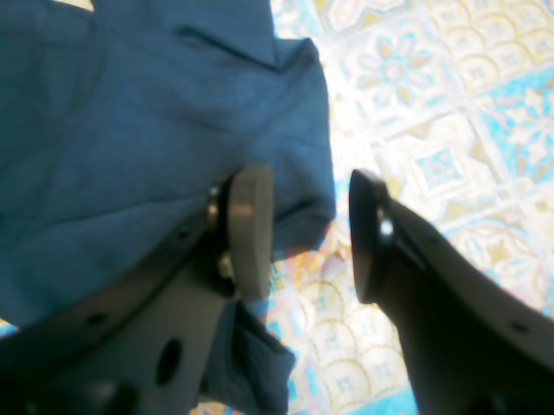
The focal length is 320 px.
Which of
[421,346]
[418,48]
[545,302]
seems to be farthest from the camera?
[418,48]

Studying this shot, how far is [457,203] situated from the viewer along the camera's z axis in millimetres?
225

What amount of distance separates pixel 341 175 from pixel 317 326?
11.4cm

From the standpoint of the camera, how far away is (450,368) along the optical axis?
63mm

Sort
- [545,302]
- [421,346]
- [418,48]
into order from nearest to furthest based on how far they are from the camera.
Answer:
[421,346] < [545,302] < [418,48]

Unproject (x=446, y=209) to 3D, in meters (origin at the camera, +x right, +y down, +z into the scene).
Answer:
(0.127, 0.002, 0.225)

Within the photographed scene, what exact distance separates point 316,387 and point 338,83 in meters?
0.233

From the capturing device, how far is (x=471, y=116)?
0.235 m

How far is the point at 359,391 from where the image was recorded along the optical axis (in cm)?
21.3

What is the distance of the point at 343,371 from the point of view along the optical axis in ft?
0.712

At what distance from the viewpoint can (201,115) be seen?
0.887 feet

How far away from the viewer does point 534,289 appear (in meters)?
0.205

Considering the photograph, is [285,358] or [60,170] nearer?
[285,358]

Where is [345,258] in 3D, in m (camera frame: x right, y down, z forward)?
(0.051, 0.038, 0.231)

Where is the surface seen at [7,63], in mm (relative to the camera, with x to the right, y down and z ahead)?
(-243, -131, 305)

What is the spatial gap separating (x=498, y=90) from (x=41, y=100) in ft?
1.259

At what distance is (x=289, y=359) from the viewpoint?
0.724 ft

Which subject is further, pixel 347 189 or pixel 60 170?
pixel 60 170

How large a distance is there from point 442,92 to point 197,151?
0.204m

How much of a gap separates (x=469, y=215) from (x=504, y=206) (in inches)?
1.04

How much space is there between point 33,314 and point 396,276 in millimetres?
282

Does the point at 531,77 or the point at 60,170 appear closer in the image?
the point at 531,77

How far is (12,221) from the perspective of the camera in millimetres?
275
